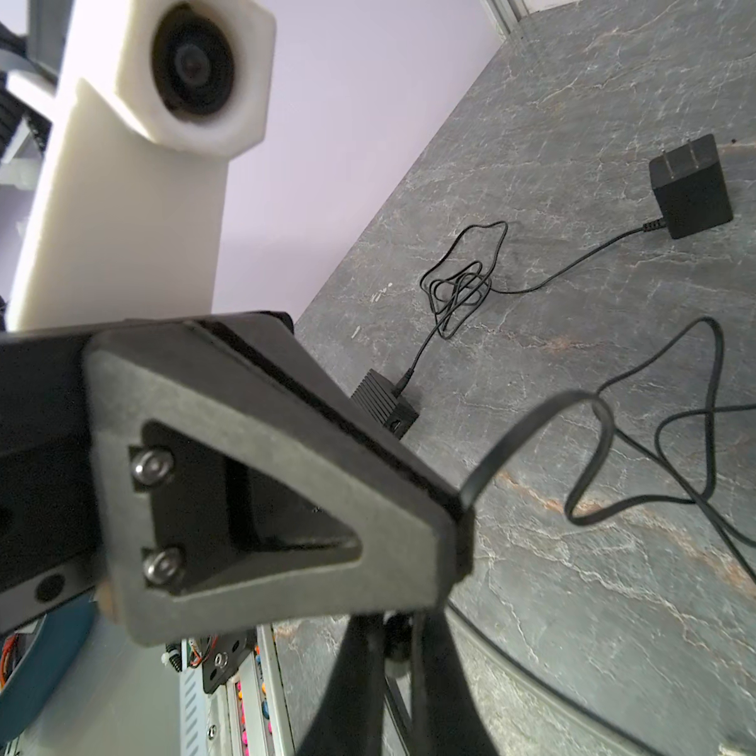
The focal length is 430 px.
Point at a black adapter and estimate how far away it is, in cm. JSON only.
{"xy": [687, 171], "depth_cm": 25.4}
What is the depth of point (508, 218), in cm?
42.8
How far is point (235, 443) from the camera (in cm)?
7.9
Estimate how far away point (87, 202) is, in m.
0.093
